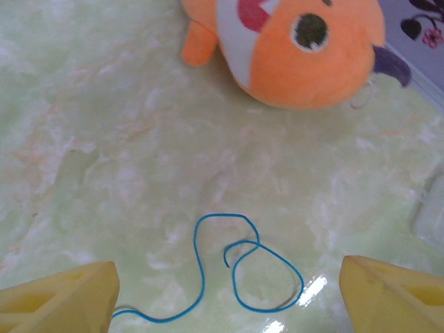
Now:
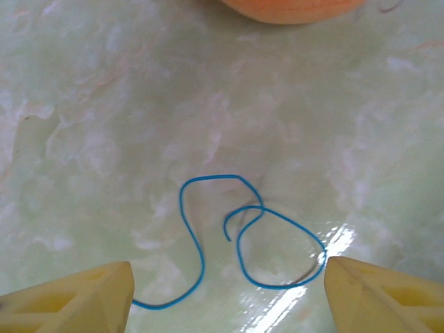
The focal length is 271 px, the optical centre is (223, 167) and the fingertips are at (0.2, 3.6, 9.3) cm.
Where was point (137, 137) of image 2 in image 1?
[161, 176]
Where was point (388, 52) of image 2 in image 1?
[357, 134]
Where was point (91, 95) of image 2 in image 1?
[128, 139]
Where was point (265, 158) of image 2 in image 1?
[261, 204]
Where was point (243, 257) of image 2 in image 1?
[236, 282]
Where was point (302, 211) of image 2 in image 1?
[287, 248]
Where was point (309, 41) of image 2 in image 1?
[300, 119]
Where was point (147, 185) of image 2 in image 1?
[164, 215]
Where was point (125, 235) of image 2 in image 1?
[140, 256]
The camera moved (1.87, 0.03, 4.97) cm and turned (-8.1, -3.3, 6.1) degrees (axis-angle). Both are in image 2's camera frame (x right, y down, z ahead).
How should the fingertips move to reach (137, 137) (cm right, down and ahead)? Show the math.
Same point in image 1: (161, 176)
Lens distortion: small
Without the rotation = (161, 176) rotated by (8.1, 3.3, -6.1) degrees = (176, 143)
Parallax in x = 176 - 137 = 39 px
Pixels from centre = 176 - 223 = -47 px
Depth = (focal length · move right - pixels from centre · move ahead) / parallax = (271 · 1.87 - (-47) · 4.97) / 39 = (506.77 - (-233.59)) / 39 = 740.36 / 39 = 19.0 cm
Right of the camera = (x - centre x) · depth / focal length = (137 - 223) · 19.0 / 271 = -6.0 cm
Down from the camera = (y - centre y) · depth / focal length = (137 - 167) · 19.0 / 271 = -2.1 cm
From the fingertips = (right, down, depth) - fingertips = (-6.0, -2.1, 19.0) - (0.2, 3.6, 9.3) = (-6.2, -5.7, 9.7) cm
Between the fingers? no
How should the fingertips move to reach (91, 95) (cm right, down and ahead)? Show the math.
Same point in image 1: (128, 139)
Lens distortion: small
Without the rotation = (128, 139) rotated by (8.1, 3.3, -6.1) degrees = (139, 110)
Parallax in x = 139 - 91 = 48 px
Pixels from centre = 139 - 223 = -84 px
Depth = (focal length · move right - pixels from centre · move ahead) / parallax = (271 · 1.87 - (-84) · 4.97) / 48 = (506.77 - (-417.48)) / 48 = 924.25 / 48 = 19.3 cm
Right of the camera = (x - centre x) · depth / focal length = (91 - 223) · 19.3 / 271 = -9.4 cm
Down from the camera = (y - centre y) · depth / focal length = (95 - 167) · 19.3 / 271 = -5.1 cm
From the fingertips = (right, down, depth) - fingertips = (-9.4, -5.1, 19.3) - (0.2, 3.6, 9.3) = (-9.6, -8.7, 10.0) cm
Between the fingers? no
